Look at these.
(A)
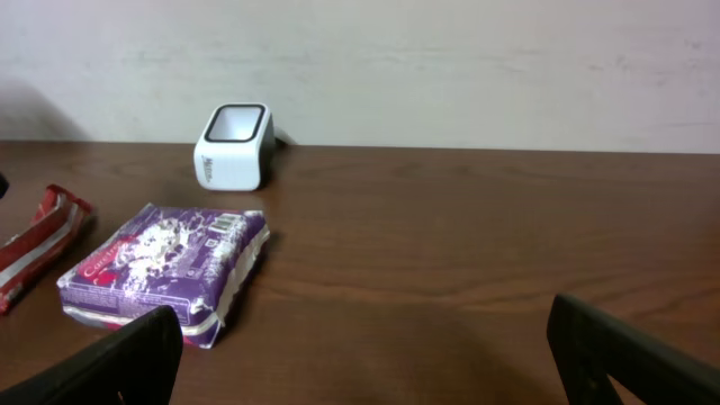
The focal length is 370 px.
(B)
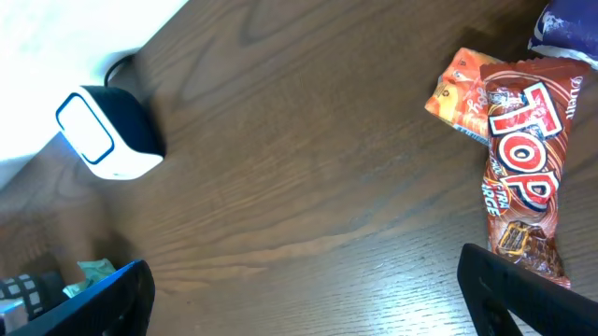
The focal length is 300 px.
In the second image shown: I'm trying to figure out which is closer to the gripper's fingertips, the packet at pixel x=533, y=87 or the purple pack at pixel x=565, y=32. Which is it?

packet

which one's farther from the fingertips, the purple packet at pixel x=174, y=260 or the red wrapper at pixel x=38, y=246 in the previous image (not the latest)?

red wrapper

